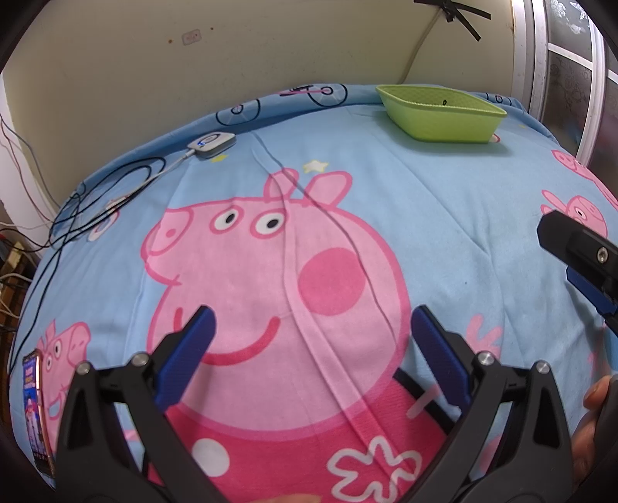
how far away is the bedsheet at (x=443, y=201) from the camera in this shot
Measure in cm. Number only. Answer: 17.9
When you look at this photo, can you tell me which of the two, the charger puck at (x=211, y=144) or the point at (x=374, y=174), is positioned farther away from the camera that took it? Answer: charger puck at (x=211, y=144)
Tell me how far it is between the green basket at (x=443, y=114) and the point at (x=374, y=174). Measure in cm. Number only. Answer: 12.7
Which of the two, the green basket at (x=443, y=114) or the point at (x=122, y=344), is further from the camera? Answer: green basket at (x=443, y=114)
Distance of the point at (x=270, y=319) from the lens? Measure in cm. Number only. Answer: 13.3
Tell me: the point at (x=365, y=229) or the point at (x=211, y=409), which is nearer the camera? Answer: point at (x=211, y=409)
